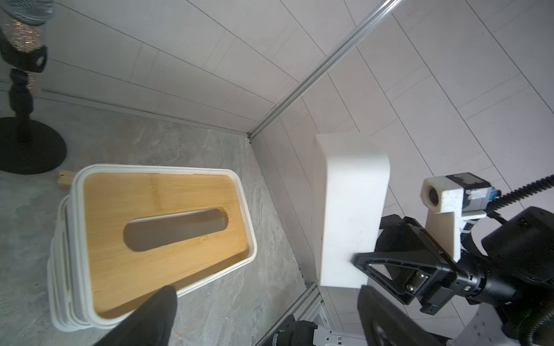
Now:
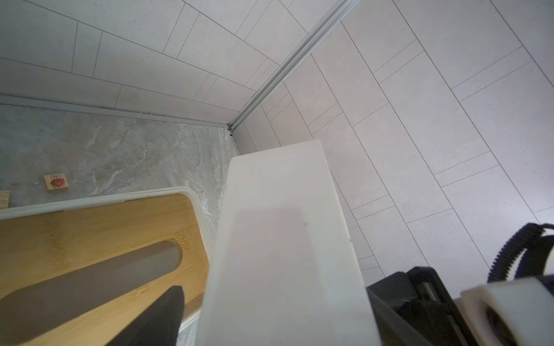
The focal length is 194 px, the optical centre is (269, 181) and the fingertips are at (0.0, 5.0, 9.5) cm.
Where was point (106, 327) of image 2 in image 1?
[183, 257]
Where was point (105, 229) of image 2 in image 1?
[182, 191]
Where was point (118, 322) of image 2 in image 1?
[190, 255]
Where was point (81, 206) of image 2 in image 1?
[168, 172]
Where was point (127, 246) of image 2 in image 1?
[194, 205]
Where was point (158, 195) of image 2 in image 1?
[213, 174]
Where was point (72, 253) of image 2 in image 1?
[164, 202]
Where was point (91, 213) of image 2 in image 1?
[174, 178]
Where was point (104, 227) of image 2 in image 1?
[181, 189]
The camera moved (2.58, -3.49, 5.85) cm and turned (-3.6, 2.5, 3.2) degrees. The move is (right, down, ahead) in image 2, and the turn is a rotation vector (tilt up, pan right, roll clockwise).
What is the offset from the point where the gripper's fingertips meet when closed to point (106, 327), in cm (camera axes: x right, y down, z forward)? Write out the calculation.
In image 1: (183, 257)
Lens distortion: small
Without the rotation = (183, 257) rotated by (3.6, -2.5, -3.2) degrees = (179, 249)
Disparity in y = 249 - 327 = -78 px
Pixels from centre = 249 - 181 = 68 px
Depth = (focal length · move down - pixels from centre · move ahead) / disparity = (194 · (-3.49) - 68 · 5.85) / (-78) = (-677.06 - 397.8) / (-78) = -1074.86 / (-78) = 13.8 cm
Right of the camera ≈ -11.7 cm
Down from the camera ≈ 9.8 cm
Offset = (right, down, depth) - fingertips = (-11.7, 9.8, 13.8) - (0.0, 5.0, 9.5) = (-11.7, 4.8, 4.3) cm
If I closed now, would that point be between the fingertips? no
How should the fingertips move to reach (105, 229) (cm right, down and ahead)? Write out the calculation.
In image 1: (182, 191)
Lens distortion: small
Without the rotation = (182, 191) rotated by (3.6, -2.5, -3.2) degrees = (172, 184)
Disparity in x = 172 - 105 = 67 px
Pixels from centre = 172 - 269 = -97 px
Depth = (focal length · move right - pixels from centre · move ahead) / disparity = (194 · 2.58 - (-97) · 5.85) / 67 = (500.52 - (-567.45)) / 67 = 1067.97 / 67 = 15.9 cm
Right of the camera ≈ -13.4 cm
Down from the camera ≈ 3.7 cm
Offset = (right, down, depth) - fingertips = (-13.4, 3.7, 15.9) - (0.0, 5.0, 9.5) = (-13.4, -1.3, 6.4) cm
If I closed now, would that point be between the fingertips? no
